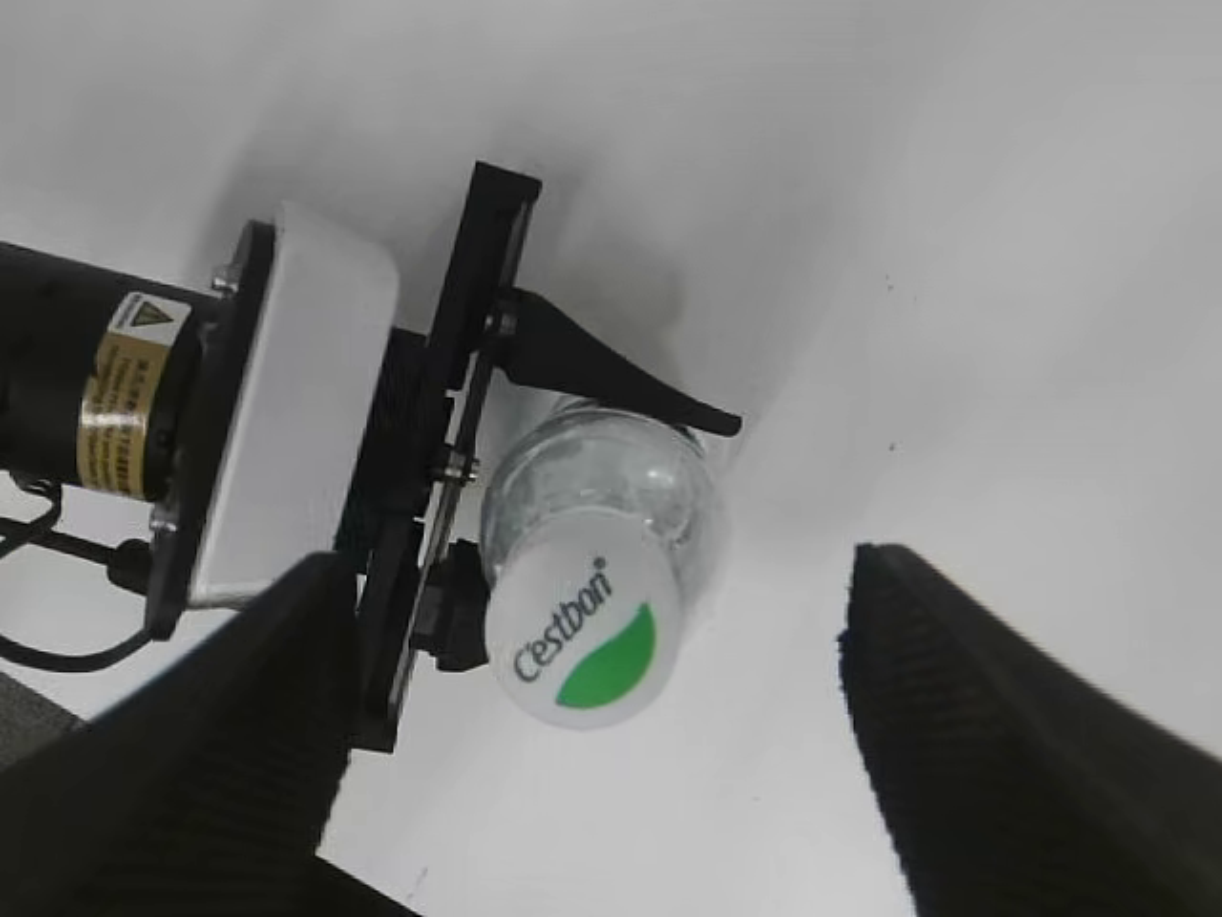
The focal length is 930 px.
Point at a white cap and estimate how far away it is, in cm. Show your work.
Pixel: (583, 631)
Opposite edges: (559, 725), (612, 512)
Size in the image = sqrt((612 - 559)^2 + (725 - 512)^2) = 219 px
Actual size ≈ 3.5 cm
Distance = focal length * actual size / size in the image = 930 * 3.5 / 219 = 14.9 cm
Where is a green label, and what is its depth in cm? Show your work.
Pixel: (613, 669)
Opposite edges: (572, 707), (656, 629)
Size in the image = sqrt((656 - 572)^2 + (707 - 629)^2) = 115 px
Actual size ≈ 1.8 cm
Distance = focal length * actual size / size in the image = 930 * 1.8 / 115 = 14.6 cm
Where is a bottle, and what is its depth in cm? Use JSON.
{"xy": [600, 526], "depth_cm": 15.5}
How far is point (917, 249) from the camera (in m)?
0.316
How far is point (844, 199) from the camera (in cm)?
31.5
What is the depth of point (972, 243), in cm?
31.5
